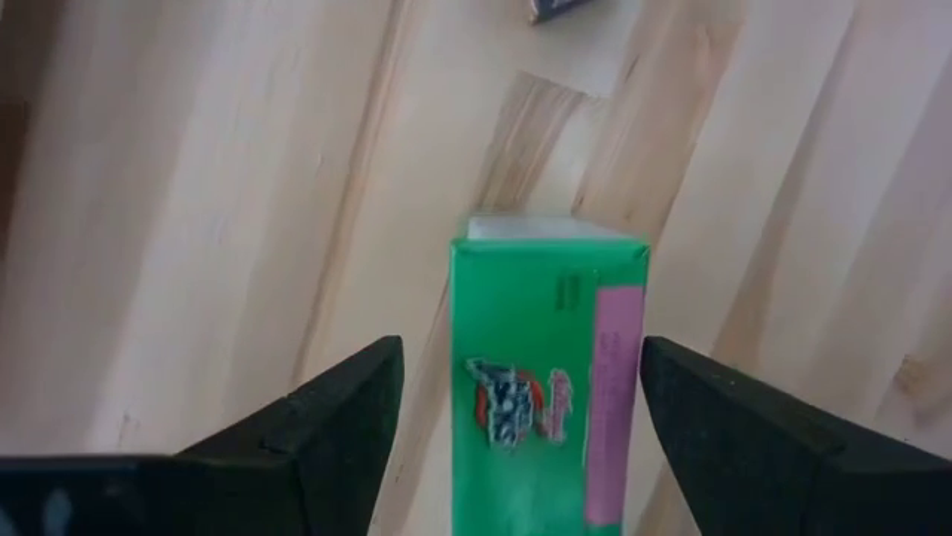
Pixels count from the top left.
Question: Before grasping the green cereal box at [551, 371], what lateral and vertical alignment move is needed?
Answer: 5 millimeters to the right; 1 millimeter down

